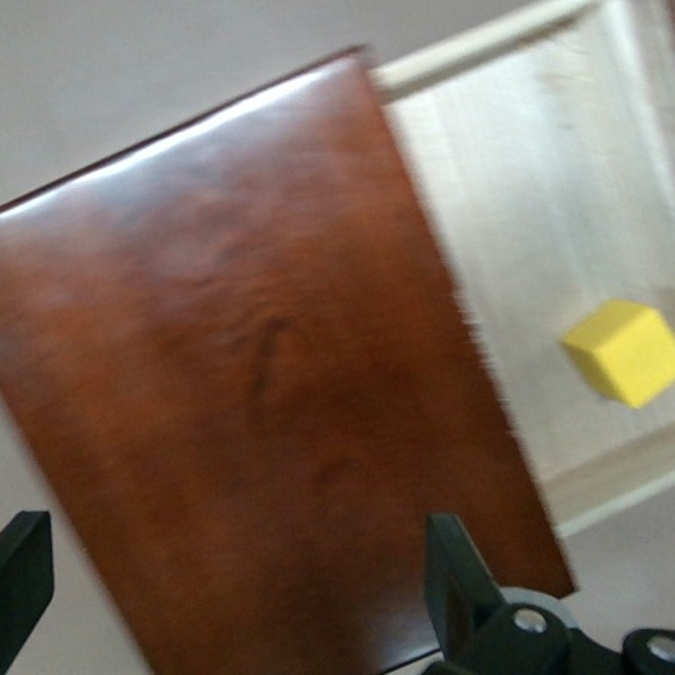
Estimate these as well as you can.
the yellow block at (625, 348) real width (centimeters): 6
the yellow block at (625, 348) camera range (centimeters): 40
